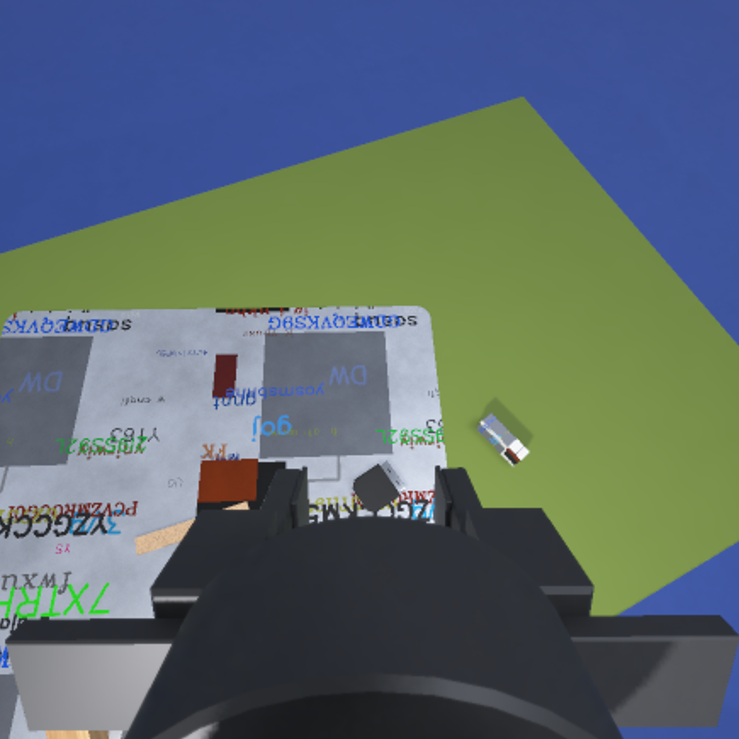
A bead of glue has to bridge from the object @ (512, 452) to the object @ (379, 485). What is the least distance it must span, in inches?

3.9

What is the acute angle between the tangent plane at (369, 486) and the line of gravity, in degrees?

89

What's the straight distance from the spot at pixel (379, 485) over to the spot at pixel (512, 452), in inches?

5.3

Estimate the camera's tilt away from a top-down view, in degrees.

26

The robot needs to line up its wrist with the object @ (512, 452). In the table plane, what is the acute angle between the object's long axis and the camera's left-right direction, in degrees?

50

